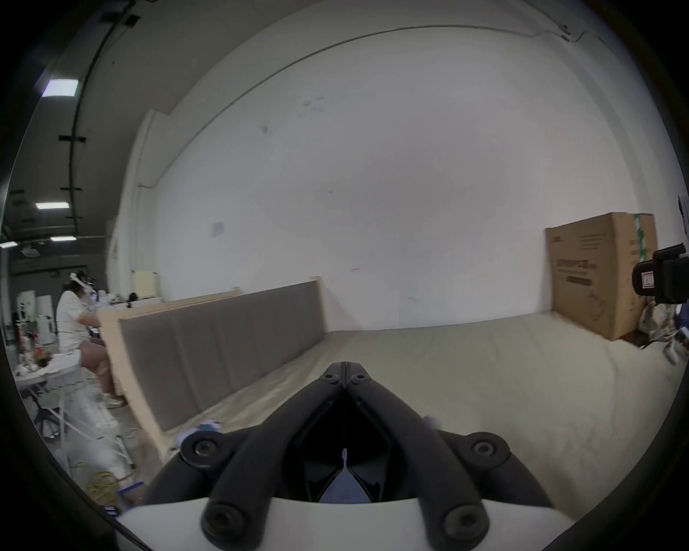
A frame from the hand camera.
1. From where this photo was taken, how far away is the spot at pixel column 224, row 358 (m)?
0.618 meters.
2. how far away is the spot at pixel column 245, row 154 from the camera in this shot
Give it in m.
1.603 meters.
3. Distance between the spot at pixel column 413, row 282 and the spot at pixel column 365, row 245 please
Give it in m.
0.376 meters.
